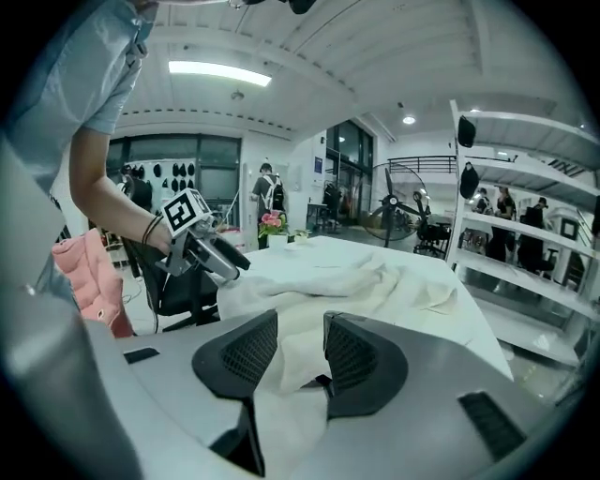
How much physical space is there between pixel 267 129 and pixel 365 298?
3735mm

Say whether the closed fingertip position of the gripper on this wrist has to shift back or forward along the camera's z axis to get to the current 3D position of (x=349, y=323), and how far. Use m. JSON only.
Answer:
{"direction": "back", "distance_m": 0.031}

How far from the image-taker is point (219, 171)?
8.847 ft

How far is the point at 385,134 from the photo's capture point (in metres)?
5.056

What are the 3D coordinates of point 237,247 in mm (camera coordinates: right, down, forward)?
(-1210, 77, 2578)

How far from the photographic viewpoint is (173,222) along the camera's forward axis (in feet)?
0.638

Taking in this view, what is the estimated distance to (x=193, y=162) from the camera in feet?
7.622

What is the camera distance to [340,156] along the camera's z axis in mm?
4512

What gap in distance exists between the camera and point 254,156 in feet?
9.027

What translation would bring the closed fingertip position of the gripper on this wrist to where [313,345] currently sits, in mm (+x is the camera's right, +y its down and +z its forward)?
(23, 79, 52)

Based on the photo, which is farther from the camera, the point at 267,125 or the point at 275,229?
the point at 267,125

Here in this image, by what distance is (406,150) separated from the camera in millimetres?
4941

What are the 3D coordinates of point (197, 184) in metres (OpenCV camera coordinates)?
(-2.188, -1.245, 2.478)

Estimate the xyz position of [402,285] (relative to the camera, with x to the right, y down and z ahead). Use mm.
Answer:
(257, 107, 305)

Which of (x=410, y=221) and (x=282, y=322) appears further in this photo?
(x=410, y=221)

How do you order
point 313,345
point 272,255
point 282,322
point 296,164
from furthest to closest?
point 296,164 > point 272,255 > point 282,322 > point 313,345

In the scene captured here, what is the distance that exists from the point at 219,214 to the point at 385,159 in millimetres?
7307

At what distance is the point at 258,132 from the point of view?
8.691 feet

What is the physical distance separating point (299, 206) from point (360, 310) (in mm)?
3129

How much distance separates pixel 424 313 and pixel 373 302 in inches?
4.19

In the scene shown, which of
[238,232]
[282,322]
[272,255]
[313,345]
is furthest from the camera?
[238,232]

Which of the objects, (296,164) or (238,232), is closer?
(238,232)

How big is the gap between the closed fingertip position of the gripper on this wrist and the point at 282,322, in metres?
0.115

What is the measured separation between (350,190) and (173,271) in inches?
224.26

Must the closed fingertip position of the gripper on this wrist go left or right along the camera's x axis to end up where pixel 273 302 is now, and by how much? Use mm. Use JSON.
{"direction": "left", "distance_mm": 42}

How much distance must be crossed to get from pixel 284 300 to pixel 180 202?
0.841 ft

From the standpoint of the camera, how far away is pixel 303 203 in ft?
10.684
